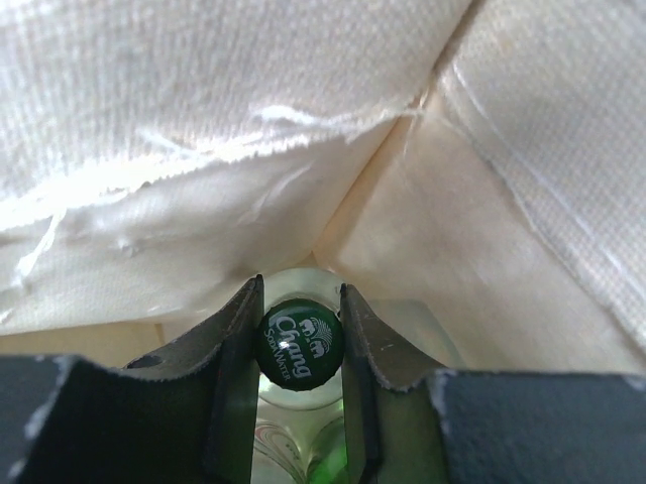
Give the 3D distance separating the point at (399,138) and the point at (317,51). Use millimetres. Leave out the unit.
30

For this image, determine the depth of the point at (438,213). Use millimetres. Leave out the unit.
80

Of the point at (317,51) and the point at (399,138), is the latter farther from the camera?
yep

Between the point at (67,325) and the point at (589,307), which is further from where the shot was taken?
point at (67,325)

